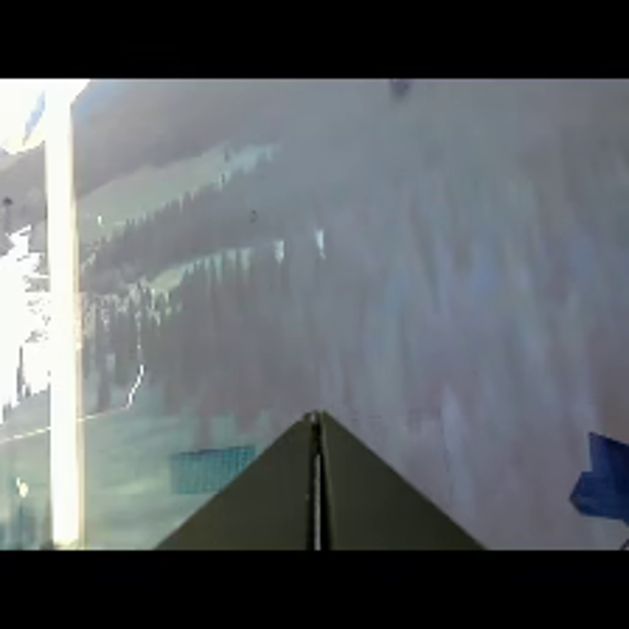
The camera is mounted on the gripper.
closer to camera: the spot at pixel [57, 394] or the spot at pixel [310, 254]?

the spot at pixel [310, 254]

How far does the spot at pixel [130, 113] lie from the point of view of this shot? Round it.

about 22 inches

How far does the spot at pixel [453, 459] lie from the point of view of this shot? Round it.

about 15 inches

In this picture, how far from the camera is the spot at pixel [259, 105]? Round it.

about 19 inches

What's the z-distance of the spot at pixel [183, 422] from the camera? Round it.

about 19 inches

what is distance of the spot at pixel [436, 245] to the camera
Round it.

about 16 inches

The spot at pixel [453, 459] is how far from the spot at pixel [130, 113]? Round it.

about 15 inches

